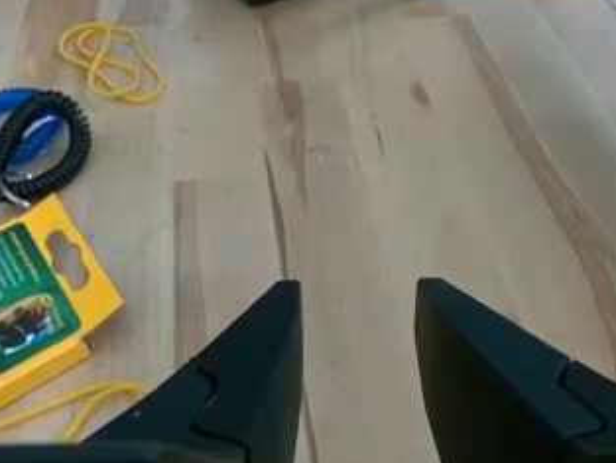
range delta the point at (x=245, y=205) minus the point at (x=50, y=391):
54 mm
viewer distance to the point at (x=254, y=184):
291 mm
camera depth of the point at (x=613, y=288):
254 mm
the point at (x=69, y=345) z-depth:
229 mm
